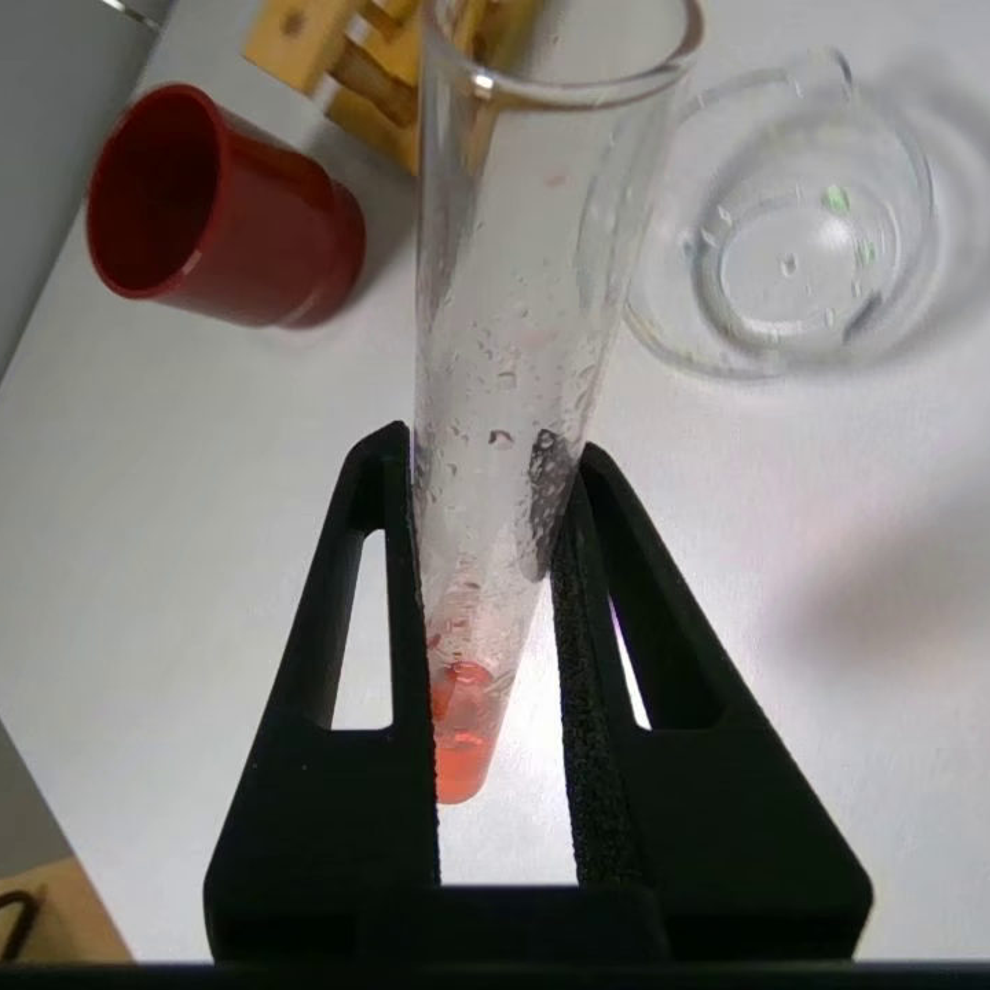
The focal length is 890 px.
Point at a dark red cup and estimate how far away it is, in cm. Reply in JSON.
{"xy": [224, 224], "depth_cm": 31.6}
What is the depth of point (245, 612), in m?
0.42
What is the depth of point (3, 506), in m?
0.55
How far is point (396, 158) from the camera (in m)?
0.37
